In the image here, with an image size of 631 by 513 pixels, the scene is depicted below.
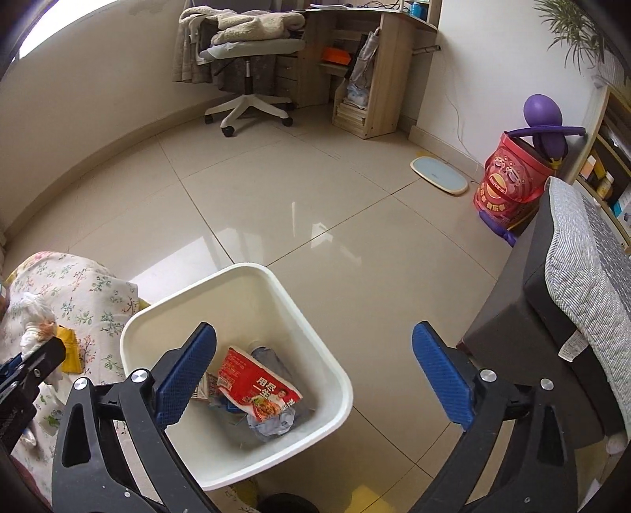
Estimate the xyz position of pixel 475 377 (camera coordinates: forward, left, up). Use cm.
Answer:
(6.3, -5.5, -4.1)

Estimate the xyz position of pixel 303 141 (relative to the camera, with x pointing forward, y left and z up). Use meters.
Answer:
(1.059, 0.060, 0.548)

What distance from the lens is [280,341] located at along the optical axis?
1.212 feet

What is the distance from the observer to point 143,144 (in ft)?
3.56

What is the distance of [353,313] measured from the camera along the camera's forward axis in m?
0.55

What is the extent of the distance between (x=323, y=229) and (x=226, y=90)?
131.0cm

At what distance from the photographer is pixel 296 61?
113.6 cm

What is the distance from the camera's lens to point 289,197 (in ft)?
2.60

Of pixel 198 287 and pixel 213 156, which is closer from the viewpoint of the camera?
pixel 198 287

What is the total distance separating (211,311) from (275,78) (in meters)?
1.66

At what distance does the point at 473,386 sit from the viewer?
6.0 centimetres

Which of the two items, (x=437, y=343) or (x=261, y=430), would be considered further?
(x=261, y=430)

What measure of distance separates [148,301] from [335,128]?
3.881ft

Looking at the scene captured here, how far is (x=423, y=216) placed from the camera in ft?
2.57

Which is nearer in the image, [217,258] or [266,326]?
[266,326]

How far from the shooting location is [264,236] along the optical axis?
680mm

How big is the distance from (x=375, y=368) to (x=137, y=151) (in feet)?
5.12

